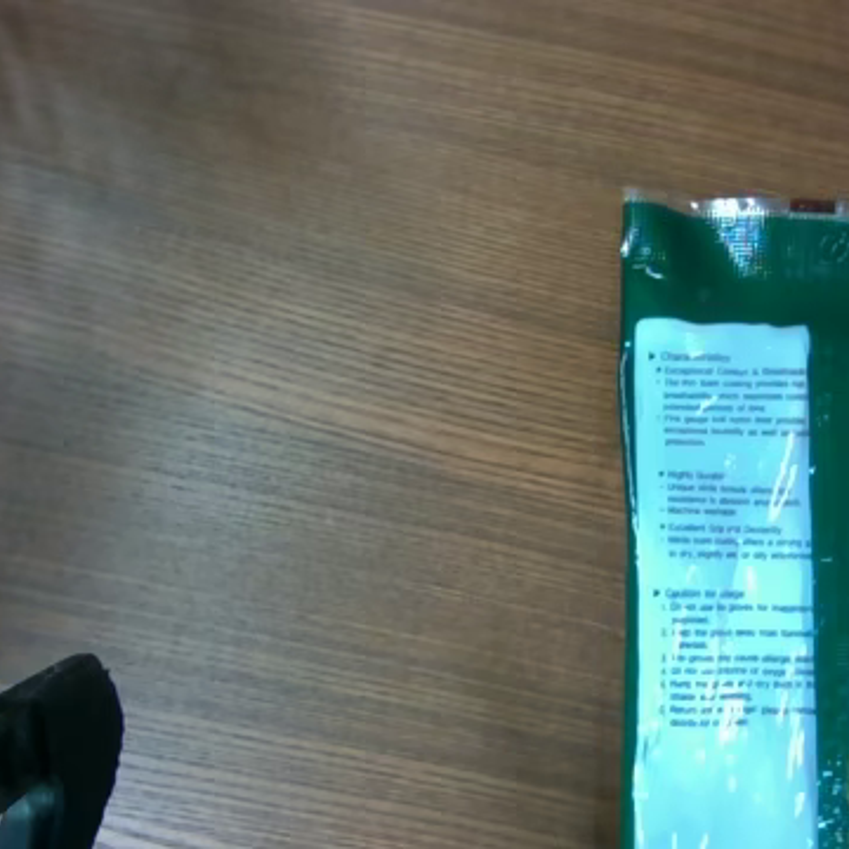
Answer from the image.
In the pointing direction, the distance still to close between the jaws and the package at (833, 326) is 154 millimetres.
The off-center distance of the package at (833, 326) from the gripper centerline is 97 millimetres to the right.
